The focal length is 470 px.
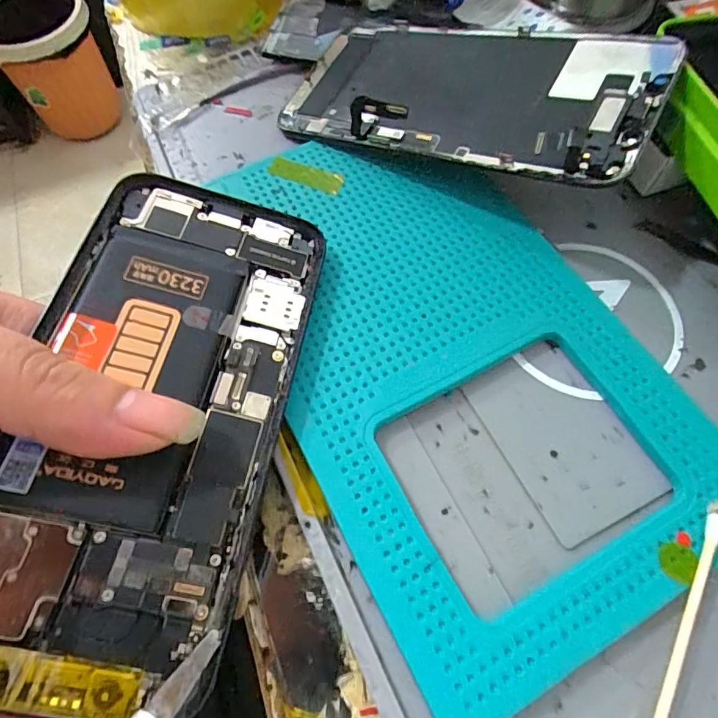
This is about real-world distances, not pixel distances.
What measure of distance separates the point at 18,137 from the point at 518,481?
1661 millimetres

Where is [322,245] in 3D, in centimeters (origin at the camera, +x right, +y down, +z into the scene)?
(-1.3, -4.0, 16.4)

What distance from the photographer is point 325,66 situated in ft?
0.698

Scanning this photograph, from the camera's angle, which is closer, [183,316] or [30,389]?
[30,389]

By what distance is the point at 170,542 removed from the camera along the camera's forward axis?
117mm

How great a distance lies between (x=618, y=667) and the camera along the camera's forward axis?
0.378ft

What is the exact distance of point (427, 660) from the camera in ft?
0.370

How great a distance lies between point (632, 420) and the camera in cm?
14.0

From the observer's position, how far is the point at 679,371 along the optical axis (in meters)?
0.150

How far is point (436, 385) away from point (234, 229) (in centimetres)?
8.6

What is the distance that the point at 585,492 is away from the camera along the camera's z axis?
5.28 inches

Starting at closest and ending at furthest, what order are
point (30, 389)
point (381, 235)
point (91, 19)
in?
point (30, 389) < point (381, 235) < point (91, 19)

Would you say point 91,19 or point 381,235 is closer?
point 381,235

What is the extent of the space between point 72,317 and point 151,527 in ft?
0.208

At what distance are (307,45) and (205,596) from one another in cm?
23.6

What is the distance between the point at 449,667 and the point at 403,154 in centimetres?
16.6

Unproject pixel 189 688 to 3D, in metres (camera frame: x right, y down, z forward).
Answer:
(-0.037, 0.073, 0.103)

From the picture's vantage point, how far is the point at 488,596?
0.401 feet

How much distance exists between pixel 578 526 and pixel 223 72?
248 millimetres

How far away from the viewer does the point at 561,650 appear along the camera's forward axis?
113 millimetres

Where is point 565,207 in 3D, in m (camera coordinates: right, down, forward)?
(0.076, -0.056, 0.171)

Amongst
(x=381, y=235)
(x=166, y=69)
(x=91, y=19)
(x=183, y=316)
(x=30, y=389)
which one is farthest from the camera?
(x=91, y=19)

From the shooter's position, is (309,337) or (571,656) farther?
(309,337)
